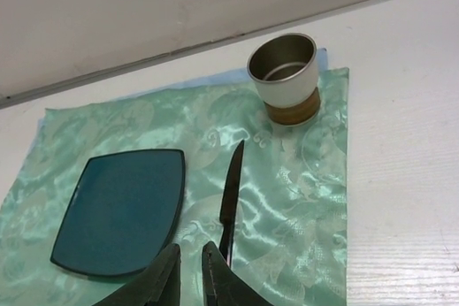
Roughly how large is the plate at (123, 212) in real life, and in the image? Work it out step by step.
Physical span ~ 18.1 cm
Opposite edges: (101, 276), (143, 150)
Span in pixels = sqrt((143 - 101)**2 + (276 - 150)**2) = 133 px
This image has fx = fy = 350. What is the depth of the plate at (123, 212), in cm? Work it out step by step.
Depth = focal length * physical span / span in pixels = 350 * 18.1 / 133 = 47.6 cm
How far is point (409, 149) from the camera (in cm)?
36.0
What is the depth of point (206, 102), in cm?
50.3
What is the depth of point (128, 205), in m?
0.455
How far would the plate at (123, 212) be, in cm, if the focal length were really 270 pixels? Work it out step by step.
Depth = focal length * physical span / span in pixels = 270 * 18.1 / 133 = 36.7 cm
